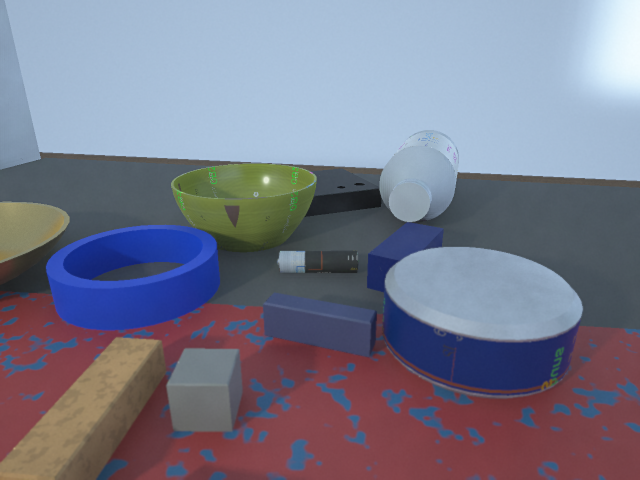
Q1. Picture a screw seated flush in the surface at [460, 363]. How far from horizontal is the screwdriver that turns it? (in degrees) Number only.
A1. 0

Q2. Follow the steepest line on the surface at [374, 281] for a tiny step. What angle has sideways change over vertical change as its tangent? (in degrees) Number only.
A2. 0

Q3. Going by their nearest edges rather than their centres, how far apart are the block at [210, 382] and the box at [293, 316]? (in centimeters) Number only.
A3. 4.0

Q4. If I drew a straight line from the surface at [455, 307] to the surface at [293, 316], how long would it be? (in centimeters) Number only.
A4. 7.5

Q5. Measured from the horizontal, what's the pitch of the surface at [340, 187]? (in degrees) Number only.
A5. 1

